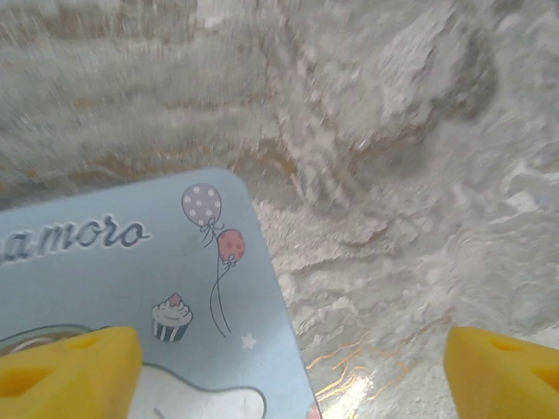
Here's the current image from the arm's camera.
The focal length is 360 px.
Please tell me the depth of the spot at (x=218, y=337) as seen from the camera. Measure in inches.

5.3 in

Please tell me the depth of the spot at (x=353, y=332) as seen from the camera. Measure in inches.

9.3 in

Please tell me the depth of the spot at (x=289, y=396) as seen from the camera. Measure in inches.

5.4 in

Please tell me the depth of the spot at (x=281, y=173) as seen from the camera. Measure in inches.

9.6 in

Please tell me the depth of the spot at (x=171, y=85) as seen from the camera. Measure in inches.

9.2 in

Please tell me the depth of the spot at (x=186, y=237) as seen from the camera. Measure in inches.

5.4 in

